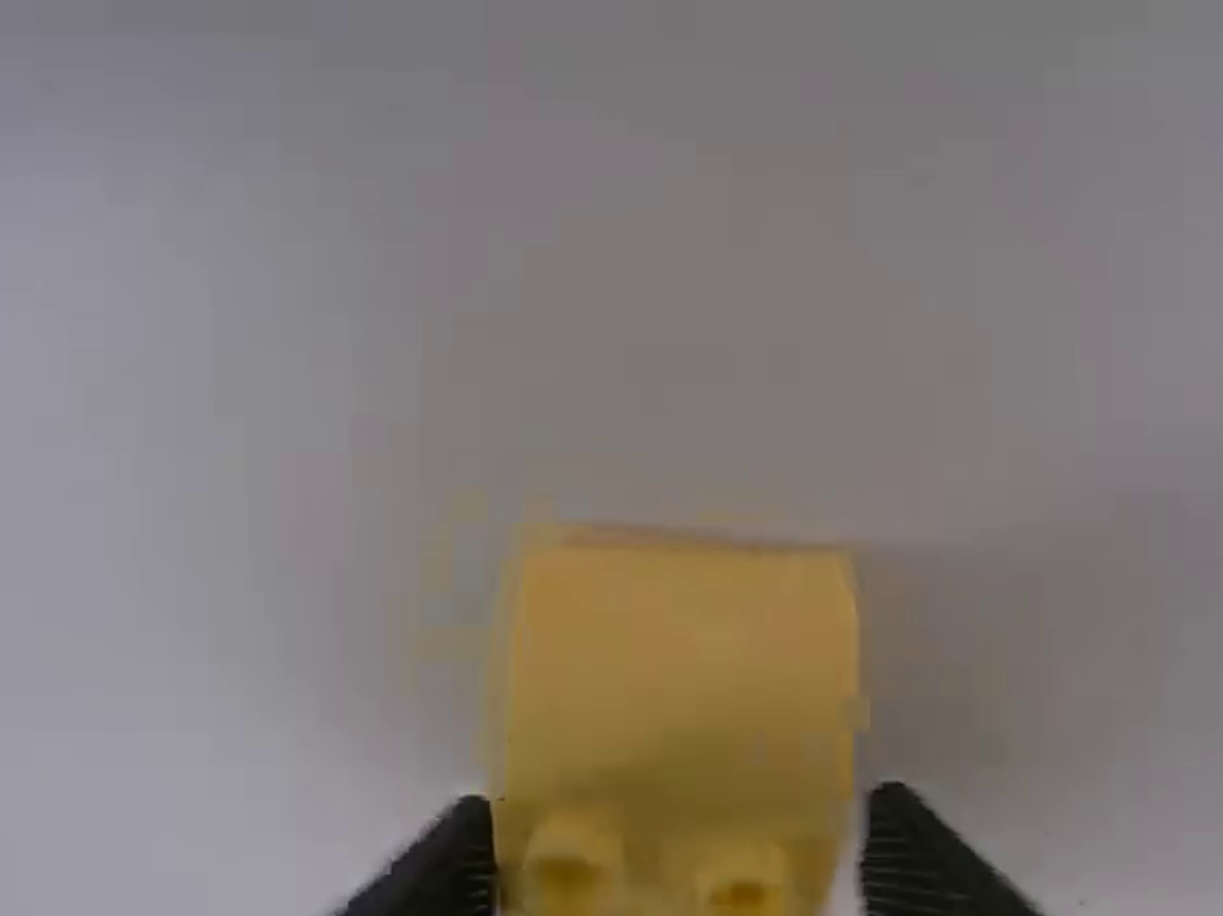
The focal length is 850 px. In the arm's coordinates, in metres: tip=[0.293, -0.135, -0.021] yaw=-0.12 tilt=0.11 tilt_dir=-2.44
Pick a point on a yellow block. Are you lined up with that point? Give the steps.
Yellow block: pixel (682, 675)
Spot straight below the gripper: (684, 838)
Offset right in the picture ≈ 0.001 m
Offset up in the picture ≈ 0.027 m
Picture right, in the arm's axes = (cos(yaw), sin(yaw)) = (cos(-0.12), sin(-0.12)) = (0.993, -0.120)
Picture up, in the arm's axes = (-sin(yaw), cos(yaw)) = (0.120, 0.993)
Move = offset right × picture right + offset up × picture up = 0.001 × (0.993, -0.120) + 0.027 × (0.120, 0.993) = (0.004, 0.027) m
Target = tip + move = (0.293, -0.135) + (0.004, 0.027) = (0.297, -0.108) m
Distance to move = √(0.004² + 0.027²) = 0.027 m
Lined up (within 0.02 m)? 0.027 ≥ 0.02, so no
